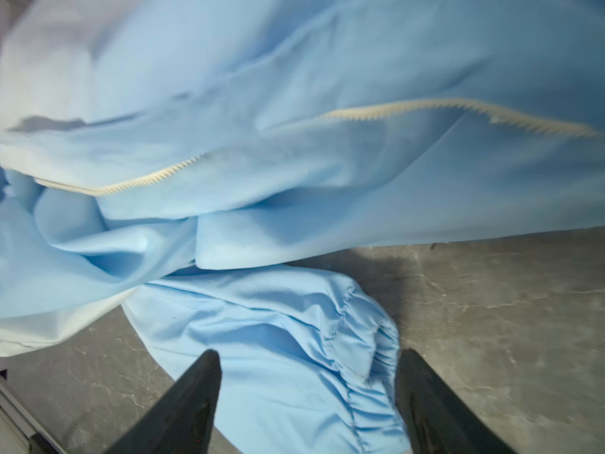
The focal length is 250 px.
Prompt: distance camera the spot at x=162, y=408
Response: Roughly 0.070 meters from the viewpoint.

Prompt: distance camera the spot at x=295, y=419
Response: Roughly 0.181 meters from the viewpoint.

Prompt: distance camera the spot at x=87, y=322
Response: Roughly 0.235 meters from the viewpoint.

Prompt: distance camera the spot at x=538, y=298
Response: Roughly 0.131 meters from the viewpoint.

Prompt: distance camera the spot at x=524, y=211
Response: Roughly 0.118 meters from the viewpoint.

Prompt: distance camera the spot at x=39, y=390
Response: Roughly 0.447 meters from the viewpoint.

